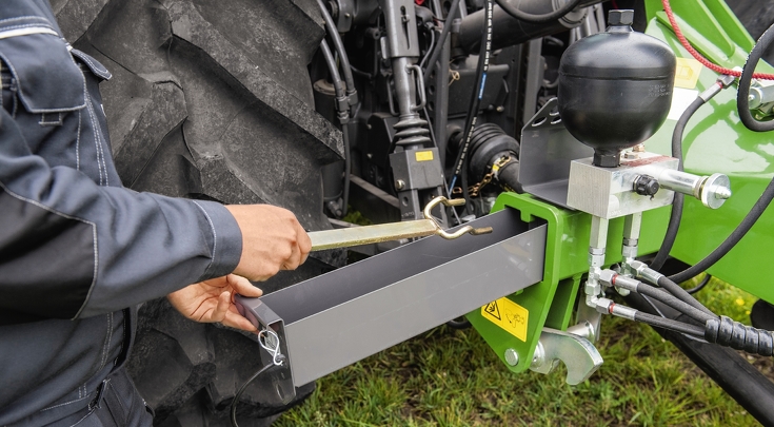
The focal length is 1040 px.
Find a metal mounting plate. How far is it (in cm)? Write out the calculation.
Location: (549, 155)
Endpoints: (549, 200), (551, 98)
Size in the image = sqrt((551 - 549)**2 + (200 - 98)**2) = 102 px
True size ~ 13.5 cm
Depth = focal length * true size / size in the image = 1040 * 13.5 / 102 = 137.6 cm
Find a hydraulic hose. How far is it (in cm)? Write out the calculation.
Location: (678, 155)
Endpoints: (657, 269), (720, 77)
Size in the image = sqrt((720 - 657)**2 + (269 - 77)**2) = 202 px
True size ~ 25.7 cm
Depth = focal length * true size / size in the image = 1040 * 25.7 / 202 = 132.3 cm
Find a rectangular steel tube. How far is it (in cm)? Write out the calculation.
Location: (404, 293)
Endpoints: (286, 337), (543, 238)
Size in the image = sqrt((543 - 286)**2 + (337 - 238)**2) = 275 px
True size ~ 33.2 cm
Depth = focal length * true size / size in the image = 1040 * 33.2 / 275 = 125.6 cm
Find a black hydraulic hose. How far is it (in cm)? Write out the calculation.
Location: (341, 115)
Endpoints: (324, 39), (345, 214)
Size in the image = sqrt((345 - 324)**2 + (214 - 39)**2) = 176 px
True size ~ 26.9 cm
Depth = focal length * true size / size in the image = 1040 * 26.9 / 176 = 159.0 cm
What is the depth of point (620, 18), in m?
1.21
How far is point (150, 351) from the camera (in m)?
1.42
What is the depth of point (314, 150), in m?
1.50
